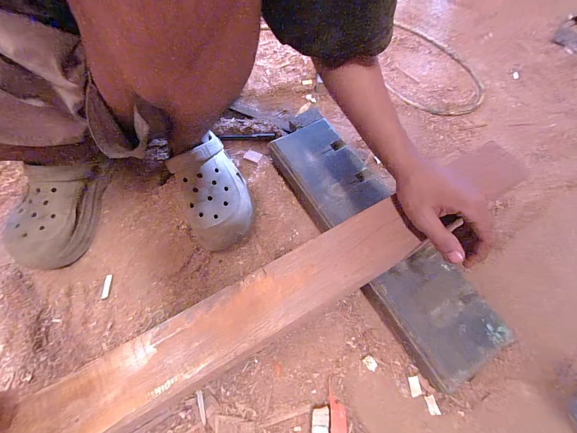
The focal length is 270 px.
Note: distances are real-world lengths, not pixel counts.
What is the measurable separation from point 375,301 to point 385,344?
0.06 metres

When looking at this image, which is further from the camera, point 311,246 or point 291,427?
point 291,427

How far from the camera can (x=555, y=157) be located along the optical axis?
0.59 m

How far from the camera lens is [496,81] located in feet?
2.19

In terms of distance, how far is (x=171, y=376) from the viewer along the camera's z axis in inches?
9.82

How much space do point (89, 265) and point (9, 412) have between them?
0.26 m

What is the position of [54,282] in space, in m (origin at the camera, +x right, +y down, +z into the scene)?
(-0.383, 0.108, 0.446)

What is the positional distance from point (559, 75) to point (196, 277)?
1.00 m

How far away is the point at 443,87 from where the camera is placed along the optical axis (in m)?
0.65

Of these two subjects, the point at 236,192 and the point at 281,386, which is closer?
the point at 281,386

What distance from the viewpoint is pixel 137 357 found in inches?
10.14

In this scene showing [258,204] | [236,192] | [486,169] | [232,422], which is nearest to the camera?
[232,422]

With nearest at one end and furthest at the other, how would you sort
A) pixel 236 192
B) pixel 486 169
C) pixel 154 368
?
pixel 154 368, pixel 236 192, pixel 486 169

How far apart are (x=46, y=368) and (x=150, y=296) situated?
160 millimetres

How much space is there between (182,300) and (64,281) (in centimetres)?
20.1

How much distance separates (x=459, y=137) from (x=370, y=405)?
54.8 cm

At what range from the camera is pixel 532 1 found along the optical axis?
1.14 m

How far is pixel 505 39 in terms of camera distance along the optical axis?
32.27 inches

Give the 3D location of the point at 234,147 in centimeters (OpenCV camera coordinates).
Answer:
(-11.3, -14.3, 56.9)

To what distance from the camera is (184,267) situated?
0.46 m

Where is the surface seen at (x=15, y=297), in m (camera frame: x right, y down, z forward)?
(-0.430, 0.128, 0.429)

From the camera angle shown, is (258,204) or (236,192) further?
(258,204)

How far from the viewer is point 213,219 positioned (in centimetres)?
42.8
